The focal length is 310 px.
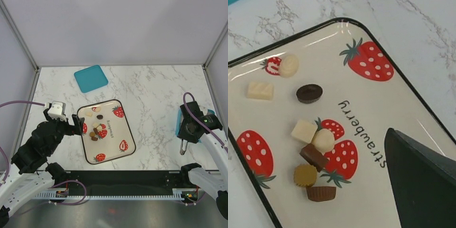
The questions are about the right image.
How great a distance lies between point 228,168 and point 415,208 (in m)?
0.314

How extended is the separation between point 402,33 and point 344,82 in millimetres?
146

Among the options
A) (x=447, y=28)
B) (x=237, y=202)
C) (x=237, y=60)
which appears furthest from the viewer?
(x=447, y=28)

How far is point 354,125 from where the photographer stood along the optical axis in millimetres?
442

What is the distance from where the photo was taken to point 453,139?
1.487 feet

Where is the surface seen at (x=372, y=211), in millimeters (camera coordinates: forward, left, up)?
(402, -37, -121)

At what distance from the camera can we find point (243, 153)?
38.7 centimetres

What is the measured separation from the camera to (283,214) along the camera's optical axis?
1.221 feet

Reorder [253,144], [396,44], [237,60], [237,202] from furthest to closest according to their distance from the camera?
[396,44]
[237,60]
[253,144]
[237,202]

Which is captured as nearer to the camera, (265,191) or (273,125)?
(265,191)

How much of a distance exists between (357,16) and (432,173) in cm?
46.2

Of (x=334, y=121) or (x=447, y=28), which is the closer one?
(x=334, y=121)

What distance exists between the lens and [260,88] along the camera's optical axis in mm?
415

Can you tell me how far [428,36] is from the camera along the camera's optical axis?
0.542 metres

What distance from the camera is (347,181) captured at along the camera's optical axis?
0.408m

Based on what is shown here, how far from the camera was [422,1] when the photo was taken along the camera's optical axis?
1.875 ft

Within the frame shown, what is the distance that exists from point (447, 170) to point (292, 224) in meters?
0.307

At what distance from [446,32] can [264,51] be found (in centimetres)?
31.2

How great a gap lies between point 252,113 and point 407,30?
0.972 ft

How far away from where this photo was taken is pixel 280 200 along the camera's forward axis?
1.239 ft

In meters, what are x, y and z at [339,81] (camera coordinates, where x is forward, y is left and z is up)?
(0.464, 0.005, 0.049)

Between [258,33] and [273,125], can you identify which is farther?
[258,33]

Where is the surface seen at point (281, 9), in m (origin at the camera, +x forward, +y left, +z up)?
(0.497, 0.099, 0.173)
